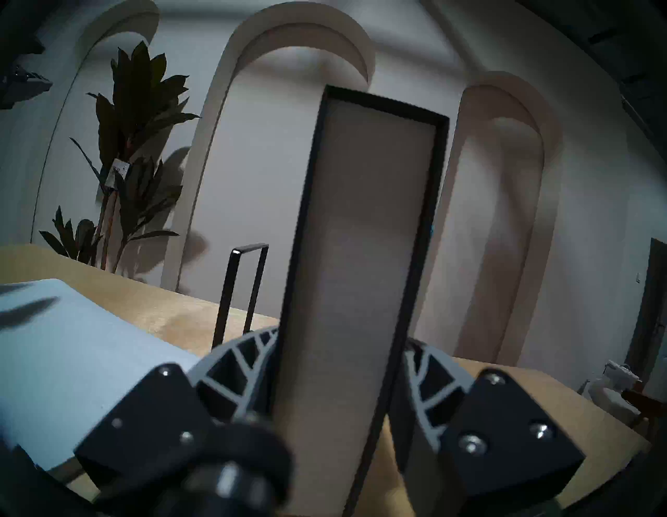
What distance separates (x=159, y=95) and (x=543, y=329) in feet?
7.780

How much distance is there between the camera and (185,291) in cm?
142.9

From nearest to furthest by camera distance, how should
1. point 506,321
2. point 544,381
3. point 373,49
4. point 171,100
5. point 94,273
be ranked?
point 94,273 → point 544,381 → point 171,100 → point 373,49 → point 506,321

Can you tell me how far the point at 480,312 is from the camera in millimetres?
1542

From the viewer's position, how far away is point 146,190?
42.12 inches

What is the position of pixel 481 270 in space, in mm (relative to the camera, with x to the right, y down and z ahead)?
(951, 80, 1523)

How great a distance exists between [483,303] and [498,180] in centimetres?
78.5

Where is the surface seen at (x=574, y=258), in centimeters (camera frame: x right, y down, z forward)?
(154.8, 0.2, 135.9)

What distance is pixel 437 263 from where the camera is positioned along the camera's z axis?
4.928 ft

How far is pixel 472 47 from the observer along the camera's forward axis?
1231 mm

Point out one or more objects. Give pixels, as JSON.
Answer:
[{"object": "black book", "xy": [362, 252]}]

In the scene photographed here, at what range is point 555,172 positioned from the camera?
1.375 metres

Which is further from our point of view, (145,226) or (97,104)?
(145,226)

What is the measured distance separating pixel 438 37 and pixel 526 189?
1.088m

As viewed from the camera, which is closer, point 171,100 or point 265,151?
point 171,100

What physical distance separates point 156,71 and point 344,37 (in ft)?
3.641

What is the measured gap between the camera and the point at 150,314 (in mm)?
333

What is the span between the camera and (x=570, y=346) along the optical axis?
1.408 metres
